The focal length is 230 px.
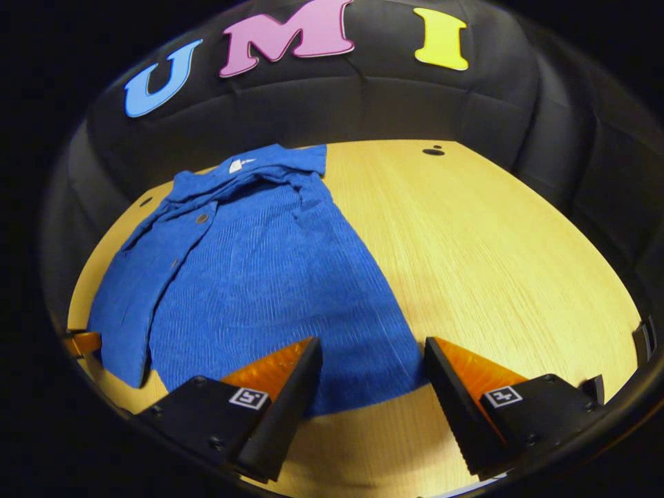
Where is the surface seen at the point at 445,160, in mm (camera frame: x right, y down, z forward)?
(246, -232, 414)

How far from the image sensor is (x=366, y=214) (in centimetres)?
27.6

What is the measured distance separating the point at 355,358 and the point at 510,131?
0.852m

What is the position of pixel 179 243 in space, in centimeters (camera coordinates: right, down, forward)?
(-22.8, -1.1, 27.1)

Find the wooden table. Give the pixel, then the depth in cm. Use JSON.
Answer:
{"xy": [496, 263], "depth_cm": 18.2}

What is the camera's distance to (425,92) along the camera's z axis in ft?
1.370

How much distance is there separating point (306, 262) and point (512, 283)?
207 mm

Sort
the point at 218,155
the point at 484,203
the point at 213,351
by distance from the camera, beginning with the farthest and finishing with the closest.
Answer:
the point at 218,155 → the point at 484,203 → the point at 213,351

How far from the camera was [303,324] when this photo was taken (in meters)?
0.164

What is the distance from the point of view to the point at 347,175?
38.1 cm

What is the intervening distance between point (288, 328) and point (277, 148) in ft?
1.809

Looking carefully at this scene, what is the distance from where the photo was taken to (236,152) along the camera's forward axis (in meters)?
0.582

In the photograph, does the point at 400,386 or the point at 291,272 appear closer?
the point at 400,386

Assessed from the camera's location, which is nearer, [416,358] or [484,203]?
[416,358]

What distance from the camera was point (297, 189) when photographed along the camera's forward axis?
34.2 centimetres

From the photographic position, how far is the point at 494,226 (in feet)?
0.738

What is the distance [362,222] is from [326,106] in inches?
17.85

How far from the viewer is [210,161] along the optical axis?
592 mm
